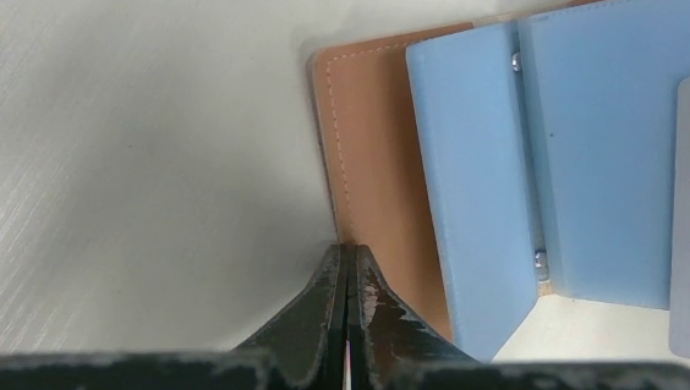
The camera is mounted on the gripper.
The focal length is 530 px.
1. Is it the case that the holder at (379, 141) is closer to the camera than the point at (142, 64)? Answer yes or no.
No
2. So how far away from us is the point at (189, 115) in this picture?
0.126 meters.
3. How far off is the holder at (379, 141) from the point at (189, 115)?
I get 0.052 meters.
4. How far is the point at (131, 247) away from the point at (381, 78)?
About 0.078 meters apart.
